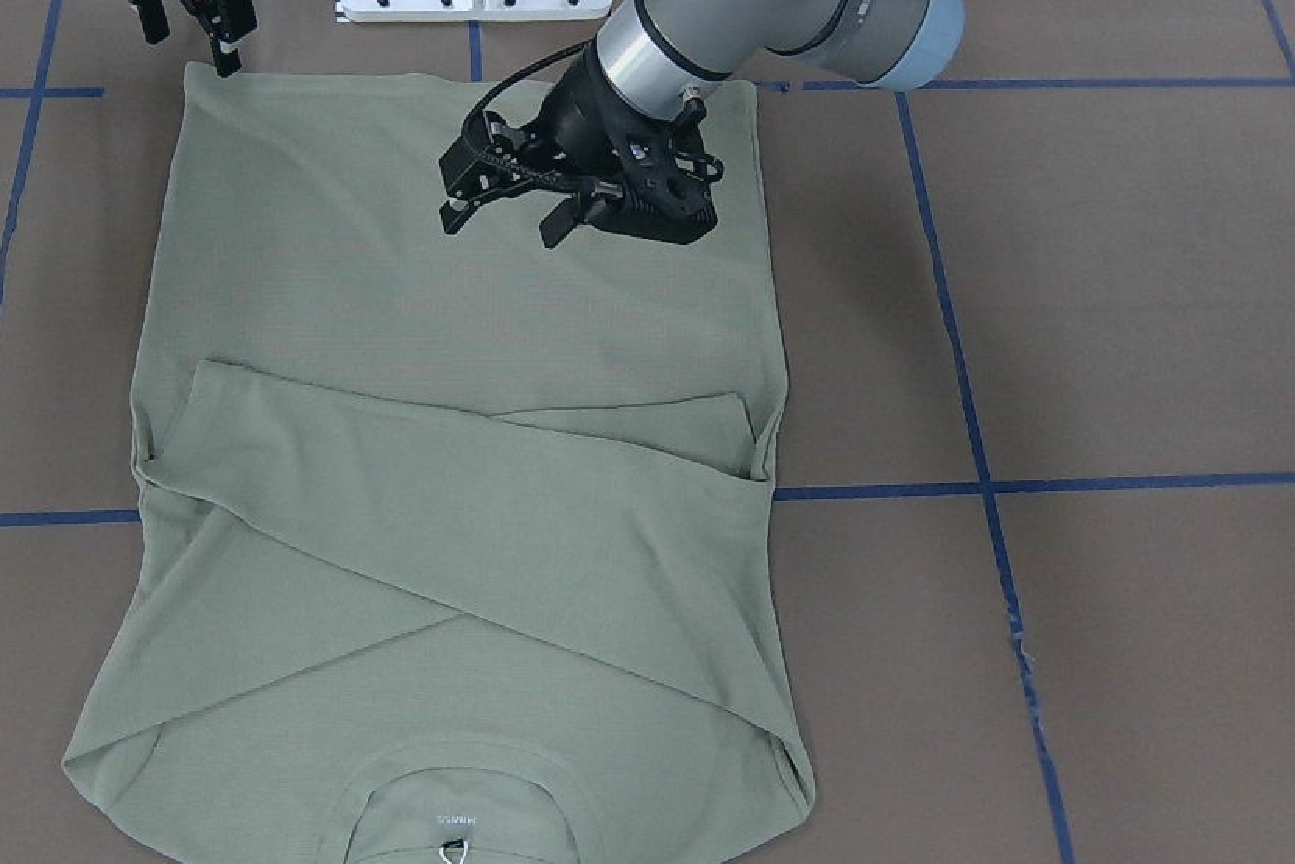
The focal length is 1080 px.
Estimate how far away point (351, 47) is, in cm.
101.5
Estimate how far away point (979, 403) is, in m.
0.89
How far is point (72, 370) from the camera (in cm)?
86.7
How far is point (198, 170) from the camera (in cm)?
93.9
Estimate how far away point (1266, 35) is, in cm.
107.2
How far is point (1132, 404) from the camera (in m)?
0.89
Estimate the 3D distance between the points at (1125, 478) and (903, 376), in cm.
19.2
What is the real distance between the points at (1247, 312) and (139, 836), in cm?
97.6
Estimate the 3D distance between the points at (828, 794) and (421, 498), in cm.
36.2
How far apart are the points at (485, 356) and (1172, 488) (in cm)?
56.3
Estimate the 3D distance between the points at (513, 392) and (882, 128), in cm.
43.9
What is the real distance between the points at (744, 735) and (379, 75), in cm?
65.6
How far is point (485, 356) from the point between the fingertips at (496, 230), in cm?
13.9
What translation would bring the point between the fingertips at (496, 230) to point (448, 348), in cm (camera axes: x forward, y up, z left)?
10.3, -8.5, 4.5
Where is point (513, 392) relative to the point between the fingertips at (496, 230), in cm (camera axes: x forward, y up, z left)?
9.4, -12.0, -0.9
